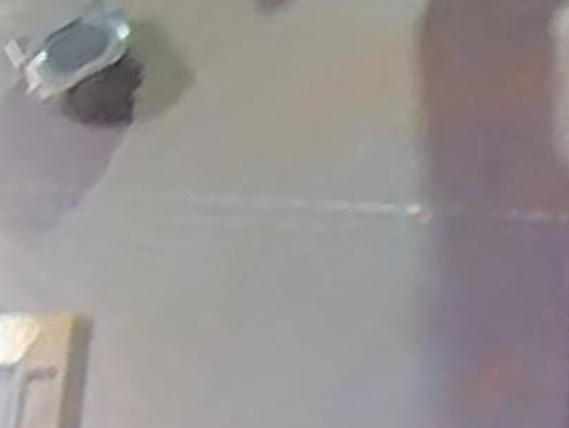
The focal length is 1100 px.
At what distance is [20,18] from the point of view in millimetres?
756

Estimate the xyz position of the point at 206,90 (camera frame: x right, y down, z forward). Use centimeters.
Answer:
(-4.9, -7.9, 71.1)

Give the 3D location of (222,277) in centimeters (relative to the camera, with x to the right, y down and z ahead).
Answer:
(-3.5, 3.6, 65.2)

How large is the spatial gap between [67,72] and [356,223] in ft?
0.657

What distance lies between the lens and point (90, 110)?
695 mm

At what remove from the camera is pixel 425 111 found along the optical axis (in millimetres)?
676

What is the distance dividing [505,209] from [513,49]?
0.112 metres

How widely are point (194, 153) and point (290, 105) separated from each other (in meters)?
0.067

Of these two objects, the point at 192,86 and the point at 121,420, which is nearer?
the point at 121,420

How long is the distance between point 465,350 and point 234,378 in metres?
0.129

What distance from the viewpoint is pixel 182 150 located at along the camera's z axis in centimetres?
69.6

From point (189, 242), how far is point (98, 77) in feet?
0.391

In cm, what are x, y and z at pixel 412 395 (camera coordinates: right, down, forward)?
(7.0, 9.8, 60.2)

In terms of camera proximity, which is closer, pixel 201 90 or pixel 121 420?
pixel 121 420

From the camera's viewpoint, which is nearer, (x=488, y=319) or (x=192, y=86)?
(x=488, y=319)

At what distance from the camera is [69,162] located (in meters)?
0.694

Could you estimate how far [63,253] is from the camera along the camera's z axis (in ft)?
2.198

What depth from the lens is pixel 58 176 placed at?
0.692m

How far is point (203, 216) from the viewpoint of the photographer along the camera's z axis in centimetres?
67.0

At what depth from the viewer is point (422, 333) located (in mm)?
616
